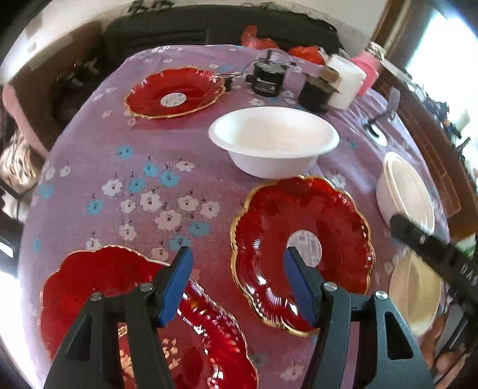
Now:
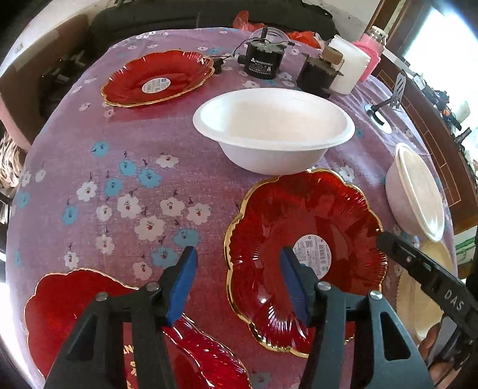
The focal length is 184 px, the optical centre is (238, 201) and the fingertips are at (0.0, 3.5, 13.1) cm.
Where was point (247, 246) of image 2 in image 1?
[249, 237]
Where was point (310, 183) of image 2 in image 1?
[303, 187]
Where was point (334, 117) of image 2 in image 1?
[323, 131]
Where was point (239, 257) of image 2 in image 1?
[243, 246]
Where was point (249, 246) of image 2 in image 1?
[251, 237]
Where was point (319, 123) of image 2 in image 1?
[310, 136]
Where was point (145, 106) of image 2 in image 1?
[166, 118]
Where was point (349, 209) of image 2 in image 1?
[338, 211]
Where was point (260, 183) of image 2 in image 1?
[261, 186]
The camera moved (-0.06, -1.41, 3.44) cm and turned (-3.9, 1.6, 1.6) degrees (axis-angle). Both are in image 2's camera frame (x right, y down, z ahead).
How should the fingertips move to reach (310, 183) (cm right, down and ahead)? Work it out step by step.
In image 1: (303, 187)
Lens distortion: small
With the camera's turn undone = (303, 187) rotated by (3.9, -1.6, -1.6) degrees = (297, 173)
Parallax in x = 297 - 310 = -13 px
Pixels from centre = 297 - 238 = 59 px
Depth = (focal length * move right - pixels from centre * move ahead) / parallax = (184 * (-0.06) - 59 * 3.44) / (-13) = (-11.04 - 202.96) / (-13) = -214 / (-13) = 16.5 cm
Right of the camera ≈ 6.8 cm
Down from the camera ≈ -1.7 cm
Offset = (right, down, depth) - fingertips = (6.8, -1.7, 16.5) - (0.0, 3.5, 13.1) = (6.8, -5.2, 3.4) cm
Between the fingers? no
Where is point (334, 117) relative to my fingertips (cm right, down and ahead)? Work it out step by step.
In image 1: (323, 131)
Lens distortion: too large to triangulate
Depth by eye ≈ 13.6 cm
Right of the camera ≈ 8.6 cm
Down from the camera ≈ -7.5 cm
Offset = (right, down, depth) - fingertips = (8.6, -7.5, 13.6) - (0.0, 3.5, 13.1) = (8.6, -11.0, 0.5) cm
Between the fingers? no
